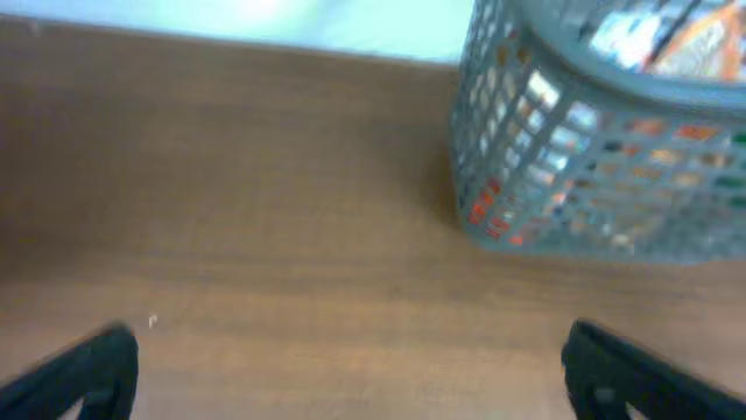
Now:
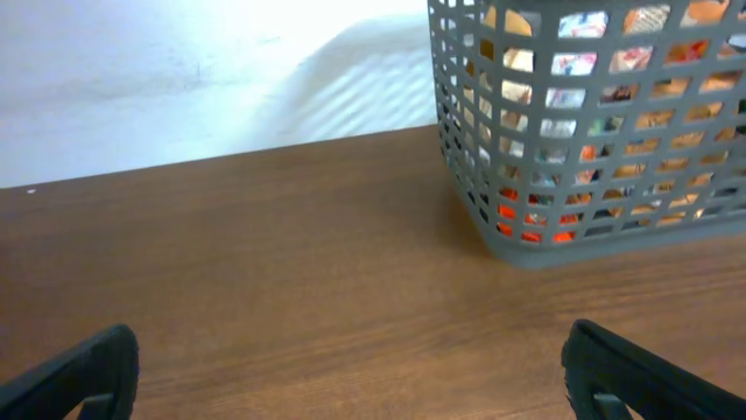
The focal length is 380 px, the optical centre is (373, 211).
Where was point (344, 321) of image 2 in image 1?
[321, 253]
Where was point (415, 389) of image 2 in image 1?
[362, 323]
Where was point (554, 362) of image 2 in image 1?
[472, 329]
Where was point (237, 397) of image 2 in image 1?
[226, 294]
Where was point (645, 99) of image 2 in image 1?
[619, 176]
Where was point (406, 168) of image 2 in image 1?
[413, 111]
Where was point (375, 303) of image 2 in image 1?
[350, 244]
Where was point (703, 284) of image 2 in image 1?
[609, 298]
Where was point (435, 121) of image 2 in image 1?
[458, 62]
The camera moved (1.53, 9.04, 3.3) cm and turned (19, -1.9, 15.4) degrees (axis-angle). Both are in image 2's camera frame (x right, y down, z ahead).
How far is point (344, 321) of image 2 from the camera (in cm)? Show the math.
In image 1: (321, 253)
Lens distortion: small
Corrected for the turn = (321, 253) rotated by (-19, 1.9, -15.4) degrees = (361, 401)
Parallax in y = 401 − 321 = 80 px
Pixels from centre = 401 − 211 = 190 px
Depth = (focal length × move down − pixels from centre × move ahead) ÷ parallax = (380 × 9.04 − 190 × 3.3) ÷ 80 = (3435.2 − 627) ÷ 80 = 2808.2 ÷ 80 = 35.1 cm
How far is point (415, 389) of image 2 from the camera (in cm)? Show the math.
In image 1: (362, 323)
Lens distortion: small
Corrected for the turn = (362, 323) rotated by (-19, 1.9, -15.4) degrees = (428, 477)
Parallax in y = 477 − 389 = 88 px
Pixels from centre = 477 − 211 = 266 px
Depth = (focal length × move down − pixels from centre × move ahead) ÷ parallax = (380 × 9.04 − 266 × 3.3) ÷ 88 = (3435.2 − 877.8) ÷ 88 = 2557.4 ÷ 88 = 29.1 cm
